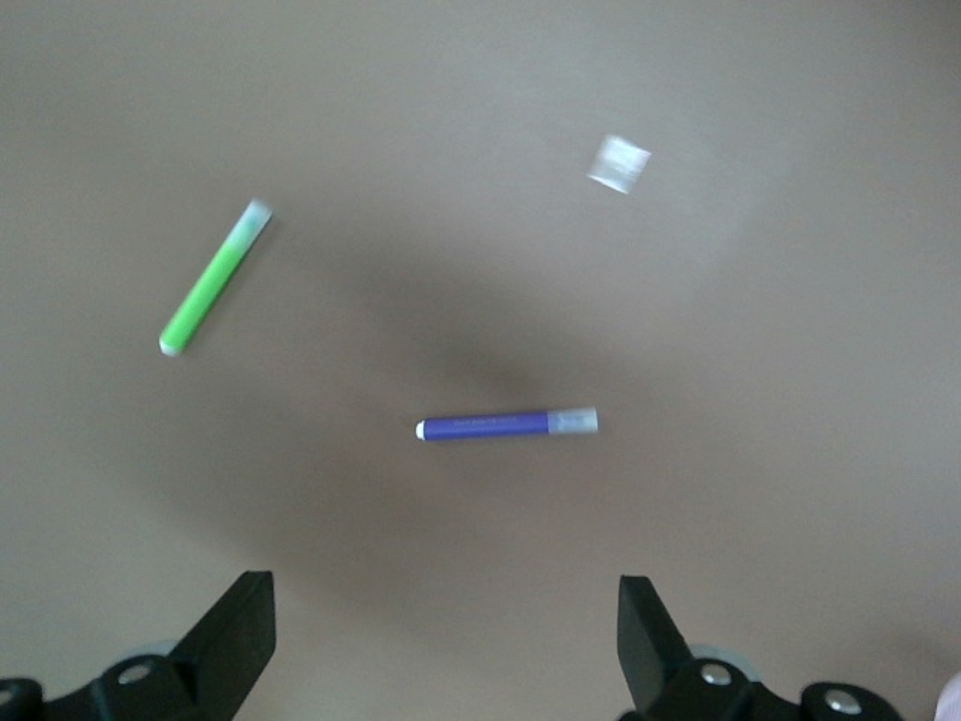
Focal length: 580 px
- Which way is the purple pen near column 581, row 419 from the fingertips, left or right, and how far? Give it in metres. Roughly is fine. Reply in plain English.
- To line the gripper up with the purple pen near column 581, row 419, it needs to move 0.08 m right.
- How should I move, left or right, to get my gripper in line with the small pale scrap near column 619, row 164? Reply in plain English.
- The small pale scrap near column 619, row 164 is positioned to the gripper's right.
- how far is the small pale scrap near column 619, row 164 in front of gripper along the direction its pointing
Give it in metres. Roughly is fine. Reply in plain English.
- The approach-axis offset between the TCP and the small pale scrap near column 619, row 164 is 0.23 m.
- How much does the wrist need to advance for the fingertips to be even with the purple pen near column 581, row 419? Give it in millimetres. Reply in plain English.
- The along-axis distance from the fingertips to the purple pen near column 581, row 419 works out to 263 mm.
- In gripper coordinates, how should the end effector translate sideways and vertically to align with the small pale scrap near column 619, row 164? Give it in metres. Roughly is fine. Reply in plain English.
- To center the small pale scrap near column 619, row 164 on the tool axis, the gripper moves 0.10 m right and 0.17 m up.
